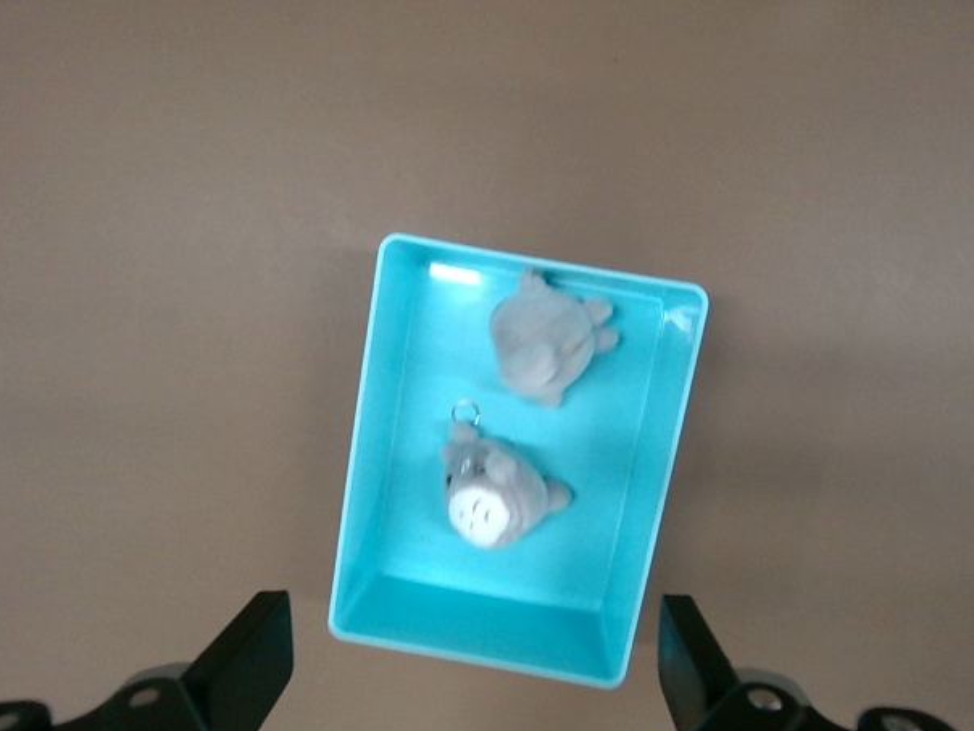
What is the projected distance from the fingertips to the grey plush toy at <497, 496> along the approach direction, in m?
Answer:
It's 0.338 m.
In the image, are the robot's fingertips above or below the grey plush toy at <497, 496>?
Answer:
The robot's fingertips appear below the grey plush toy at <497, 496> in the image.
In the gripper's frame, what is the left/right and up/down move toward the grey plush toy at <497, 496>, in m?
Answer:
Move 0.004 m to the left and 0.050 m down.
